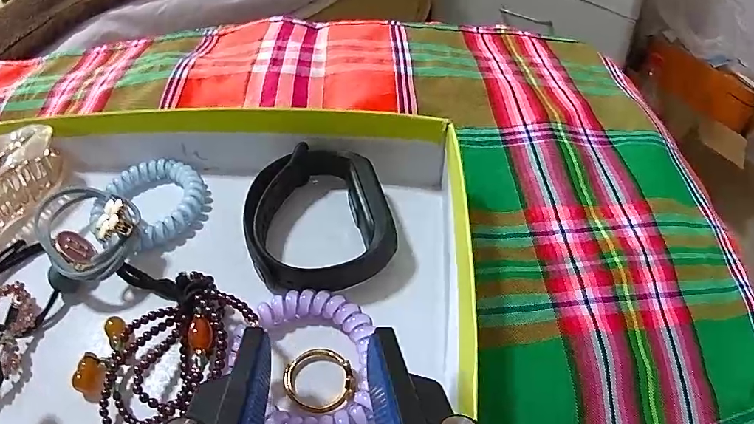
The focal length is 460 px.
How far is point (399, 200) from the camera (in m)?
0.19
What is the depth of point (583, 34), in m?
0.62
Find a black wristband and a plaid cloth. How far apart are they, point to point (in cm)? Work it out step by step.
Black wristband: at (291, 171), depth ~ 18.2 cm
Plaid cloth: at (623, 334), depth ~ 13.7 cm
Difference in the image plane ~ 13.8 cm
Depth difference = 18.2 - 13.7 = 4.5 cm
Distance = sqrt(difference in the image plane**2 + depth difference**2) = sqrt(13.8**2 + 4.5**2) = 14.5 cm
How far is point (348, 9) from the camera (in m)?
0.69
